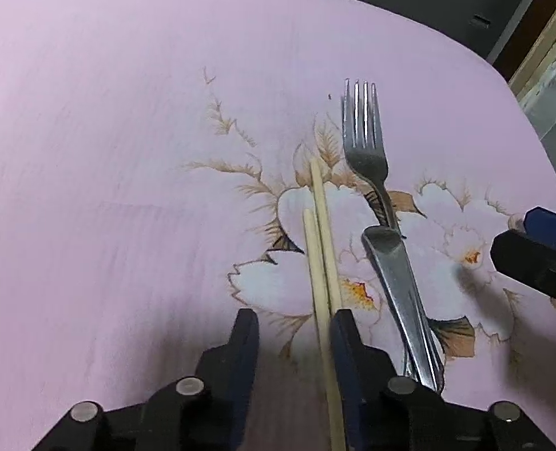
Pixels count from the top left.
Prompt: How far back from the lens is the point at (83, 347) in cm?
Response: It's roughly 11 cm from the lens.

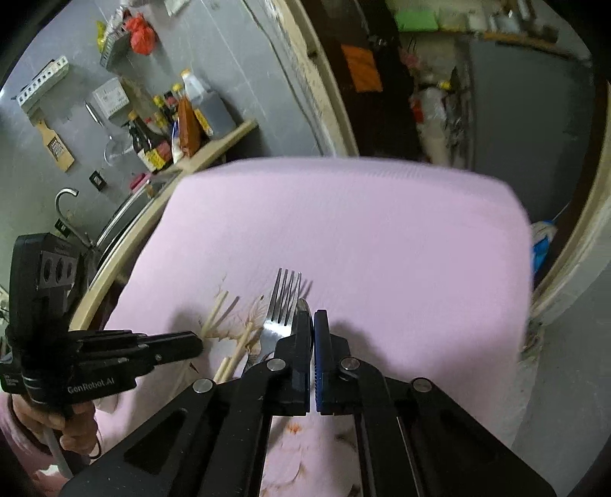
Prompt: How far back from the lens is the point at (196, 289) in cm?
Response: It's roughly 24 cm from the lens.

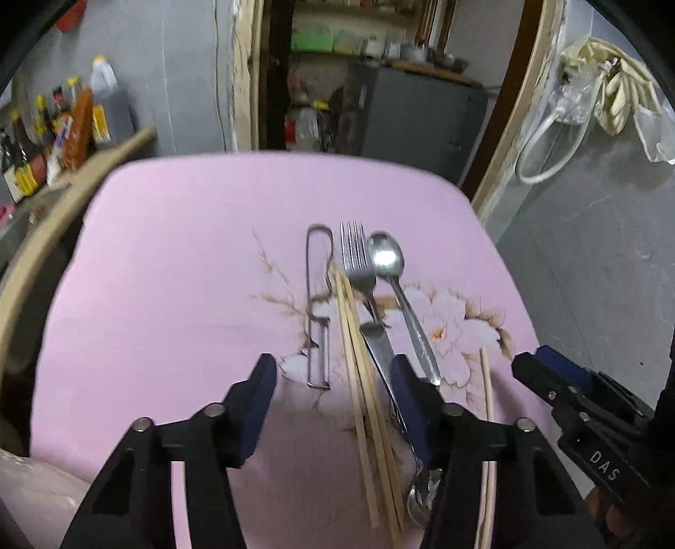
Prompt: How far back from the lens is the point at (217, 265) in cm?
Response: It's roughly 21 cm from the lens.

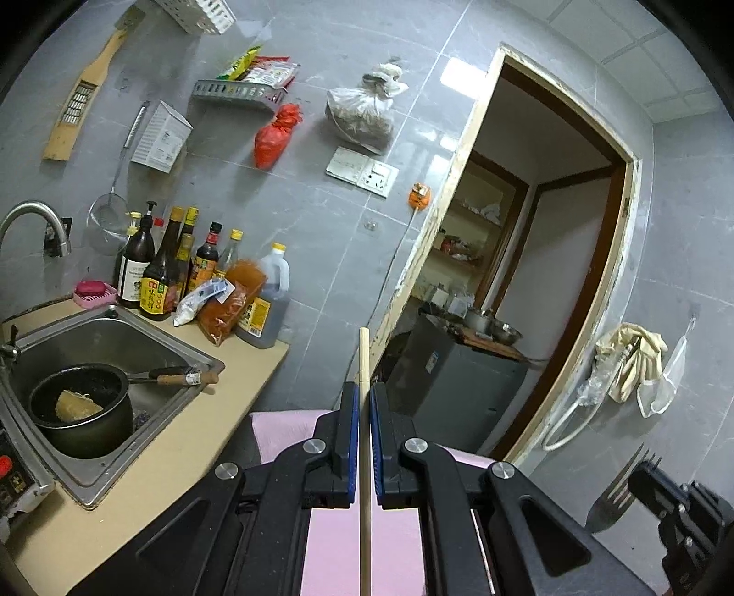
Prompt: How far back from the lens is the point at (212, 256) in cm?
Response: It's roughly 66 cm from the lens.

